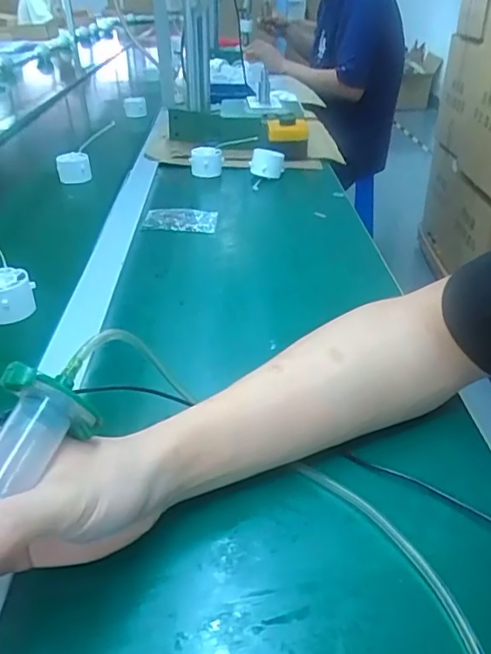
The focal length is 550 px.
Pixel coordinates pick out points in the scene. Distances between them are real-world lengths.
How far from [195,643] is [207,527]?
6.5 centimetres

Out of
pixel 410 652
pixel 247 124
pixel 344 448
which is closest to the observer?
pixel 410 652

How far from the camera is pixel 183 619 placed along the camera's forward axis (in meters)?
0.272

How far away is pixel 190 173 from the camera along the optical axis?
0.881 meters

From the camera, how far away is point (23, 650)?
0.833 ft

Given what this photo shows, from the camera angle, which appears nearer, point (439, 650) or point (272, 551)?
point (439, 650)

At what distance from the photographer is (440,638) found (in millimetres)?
266

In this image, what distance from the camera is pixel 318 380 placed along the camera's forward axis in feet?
1.138

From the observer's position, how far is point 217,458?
1.023 ft

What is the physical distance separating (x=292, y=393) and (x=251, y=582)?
4.30 inches

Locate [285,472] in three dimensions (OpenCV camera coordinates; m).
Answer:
(0.026, 0.092, 0.347)

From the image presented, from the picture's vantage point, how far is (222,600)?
0.282 metres

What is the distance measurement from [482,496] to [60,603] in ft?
0.830

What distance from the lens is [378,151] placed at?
201.7cm

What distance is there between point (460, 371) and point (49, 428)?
0.273 m

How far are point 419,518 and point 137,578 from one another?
16.7cm

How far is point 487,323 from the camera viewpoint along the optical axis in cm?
34.0

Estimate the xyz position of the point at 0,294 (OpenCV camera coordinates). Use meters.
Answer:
(-0.224, -0.030, 0.500)

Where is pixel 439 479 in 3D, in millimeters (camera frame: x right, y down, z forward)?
(126, 99, 356)

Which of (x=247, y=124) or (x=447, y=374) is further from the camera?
(x=247, y=124)

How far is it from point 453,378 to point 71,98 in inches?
69.87

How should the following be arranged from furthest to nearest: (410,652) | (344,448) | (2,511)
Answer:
(344,448)
(410,652)
(2,511)

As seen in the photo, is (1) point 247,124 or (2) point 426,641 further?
(1) point 247,124
